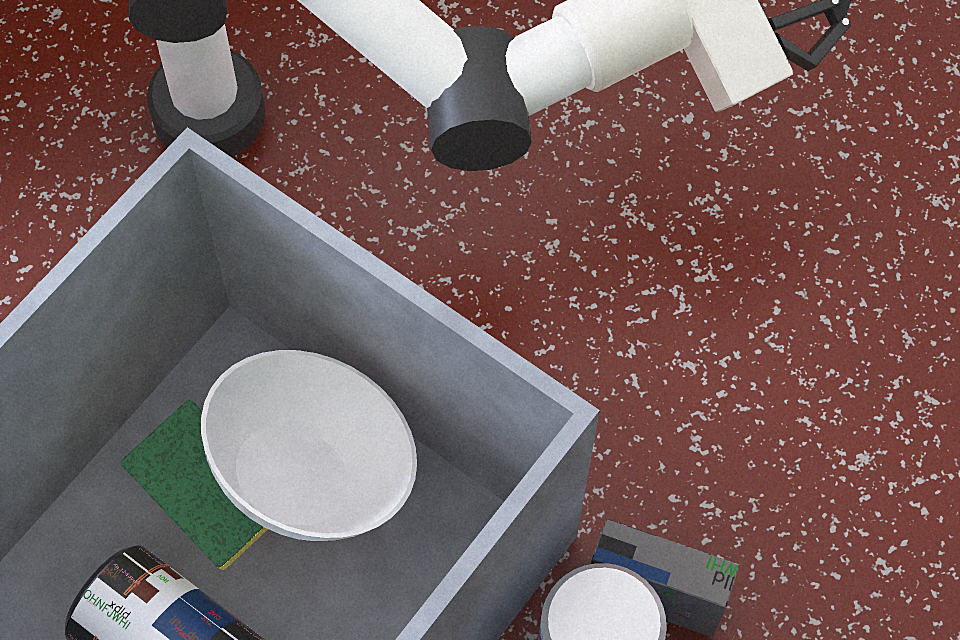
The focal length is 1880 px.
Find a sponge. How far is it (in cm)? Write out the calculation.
Position in the image: (191, 487)
Opposite edges: (154, 430), (256, 539)
Apparent size = sqrt((256 - 154)^2 + (539 - 430)^2) = 149 px
Physical size: about 9.2 cm
Distance = focal length * physical size / apparent size = 1880 * 9.2 / 149 = 116.1 cm
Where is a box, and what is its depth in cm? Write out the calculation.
Position in the image: (672, 574)
Opposite edges: (593, 554), (727, 601)
Apparent size = sqrt((727 - 593)^2 + (601 - 554)^2) = 142 px
Physical size: about 8.7 cm
Distance = focal length * physical size / apparent size = 1880 * 8.7 / 142 = 115.2 cm
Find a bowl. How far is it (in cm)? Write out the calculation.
Position in the image: (307, 445)
Opposite edges: (204, 445), (414, 445)
Apparent size = 414 - 204 = 210 px
Physical size: about 13.0 cm
Distance = focal length * physical size / apparent size = 1880 * 13.0 / 210 = 116.4 cm
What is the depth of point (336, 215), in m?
1.34
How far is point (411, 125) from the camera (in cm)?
137.4
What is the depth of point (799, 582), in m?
1.23
